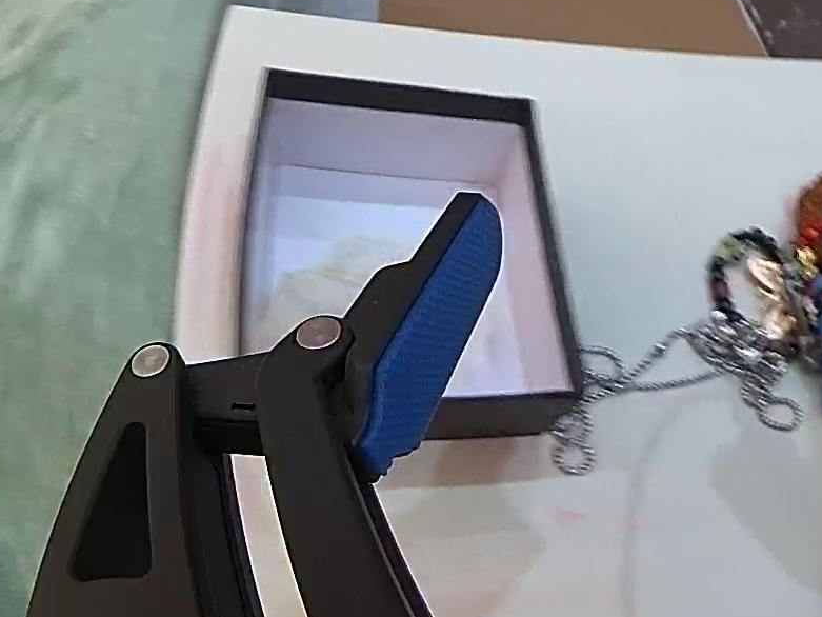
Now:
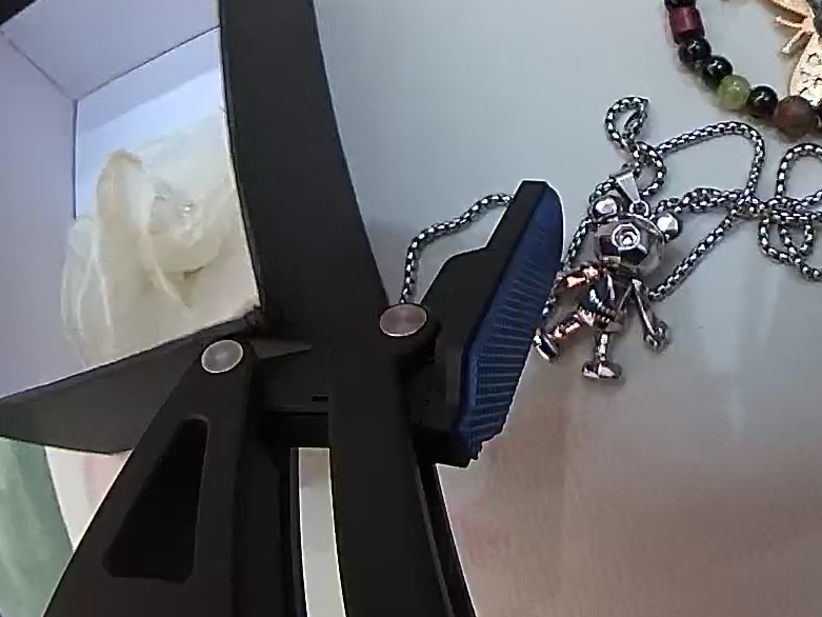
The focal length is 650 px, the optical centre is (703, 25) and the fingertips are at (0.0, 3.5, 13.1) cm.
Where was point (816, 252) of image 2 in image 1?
[774, 413]
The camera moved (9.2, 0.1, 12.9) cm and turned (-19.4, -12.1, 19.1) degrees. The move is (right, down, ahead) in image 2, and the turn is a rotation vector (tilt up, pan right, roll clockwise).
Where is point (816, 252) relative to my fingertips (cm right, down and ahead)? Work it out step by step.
Match in image 1: (774, 413)
Lens distortion: too large to triangulate
Depth ≈ 13.4 cm
Right of the camera ≈ 2.4 cm
Down from the camera ≈ 4.9 cm
Offset = (right, down, depth) - fingertips = (2.4, 4.9, 13.4) - (0.0, 3.5, 13.1) = (2.4, 1.4, 0.3) cm
Is that point where the fingertips would close? maybe
